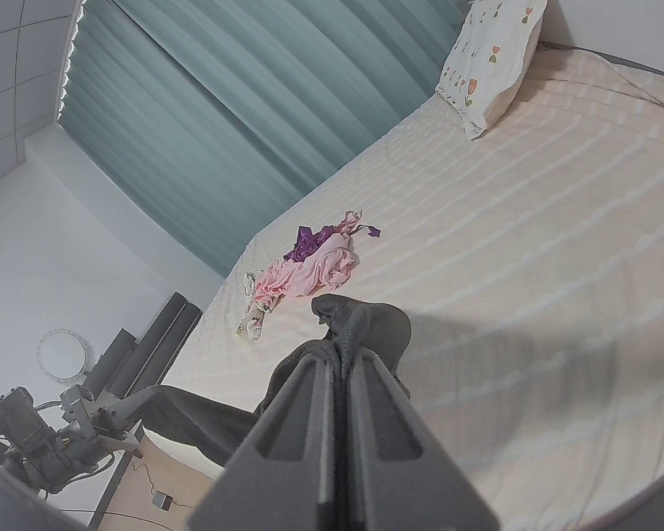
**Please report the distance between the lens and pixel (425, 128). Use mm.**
937

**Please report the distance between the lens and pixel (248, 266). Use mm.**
1604

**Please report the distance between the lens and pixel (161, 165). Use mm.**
2190

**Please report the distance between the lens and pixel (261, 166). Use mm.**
1950

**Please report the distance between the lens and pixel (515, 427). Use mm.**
248

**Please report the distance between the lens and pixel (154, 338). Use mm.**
2496

